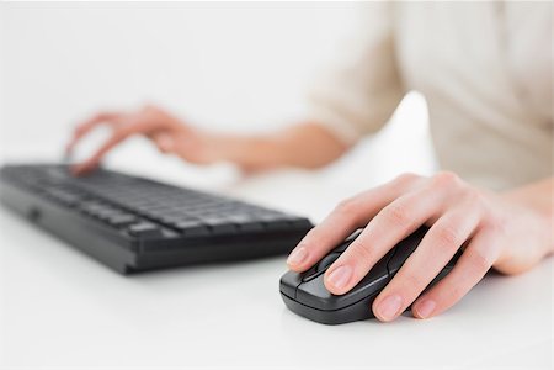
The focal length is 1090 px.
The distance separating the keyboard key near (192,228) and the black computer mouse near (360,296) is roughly 11.6 centimeters.
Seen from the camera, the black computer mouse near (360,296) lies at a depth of 54.8 centimeters.
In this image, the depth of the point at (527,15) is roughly 72.5 centimeters.
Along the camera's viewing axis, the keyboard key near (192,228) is 61.5 centimeters out.
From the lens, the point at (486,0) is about 76.6 centimeters away.
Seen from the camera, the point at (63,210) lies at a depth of 67.7 centimeters.
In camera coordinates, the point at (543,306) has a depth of 56.6 centimeters.
